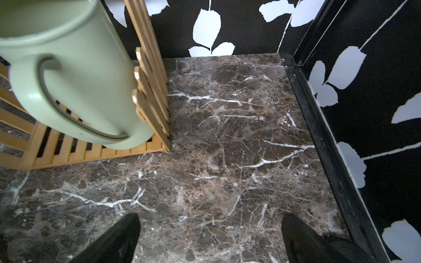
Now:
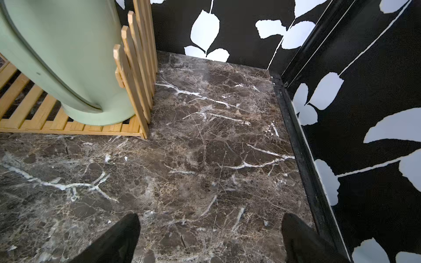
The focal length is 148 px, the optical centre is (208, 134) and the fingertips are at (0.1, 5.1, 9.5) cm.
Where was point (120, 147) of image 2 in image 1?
[149, 163]
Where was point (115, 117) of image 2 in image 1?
[139, 139]
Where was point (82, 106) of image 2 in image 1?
[114, 142]
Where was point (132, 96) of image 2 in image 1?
[151, 123]
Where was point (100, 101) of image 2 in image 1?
[125, 129]
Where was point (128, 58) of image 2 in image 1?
[144, 92]
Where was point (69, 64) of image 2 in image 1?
[97, 110]
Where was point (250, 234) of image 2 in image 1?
[276, 227]
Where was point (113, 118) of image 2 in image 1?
[138, 140]
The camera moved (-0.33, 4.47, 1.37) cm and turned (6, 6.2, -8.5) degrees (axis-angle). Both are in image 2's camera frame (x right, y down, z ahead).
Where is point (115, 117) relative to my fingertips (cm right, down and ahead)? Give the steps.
In image 1: (139, 139)
Lens distortion: small
Without the rotation = (139, 139) rotated by (-6, -6.2, 8.5) degrees = (117, 143)
Shift in y = 143 - 117 = 26 px
Pixels from centre = 143 - 134 = 9 px
Depth = (focal length × move down - pixels from centre × move ahead) / shift = (148 × 4.47 - 9 × 1.37) / 26 = (661.56 - 12.33) / 26 = 649.23 / 26 = 25.0 cm
Right of the camera = (x - centre x) × depth / focal length = (115 - 208) × 25.0 / 148 = -15.7 cm
Down from the camera = (y - centre y) × depth / focal length = (117 - 134) × 25.0 / 148 = -2.9 cm
From the fingertips = (right, down, depth) - fingertips = (-15.7, -2.9, 25.0) - (0.1, 5.1, 9.5) = (-15.8, -8.0, 15.5) cm
Would the fingertips close on that exact spot? no
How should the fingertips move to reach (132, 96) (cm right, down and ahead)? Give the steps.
In image 1: (151, 123)
Lens distortion: small
Without the rotation = (151, 123) rotated by (-6, -6.2, 8.5) degrees = (133, 128)
Shift in y = 128 - 96 = 32 px
Pixels from centre = 128 - 134 = -6 px
Depth = (focal length × move down - pixels from centre × move ahead) / shift = (148 × 4.47 - (-6) × 1.37) / 32 = (661.56 - (-8.22)) / 32 = 669.78 / 32 = 20.9 cm
Right of the camera ≈ -10.8 cm
Down from the camera ≈ -5.1 cm
From the fingertips = (right, down, depth) - fingertips = (-10.8, -5.1, 20.9) - (0.1, 5.1, 9.5) = (-10.9, -10.2, 11.4) cm
Would the fingertips close on that exact spot? no
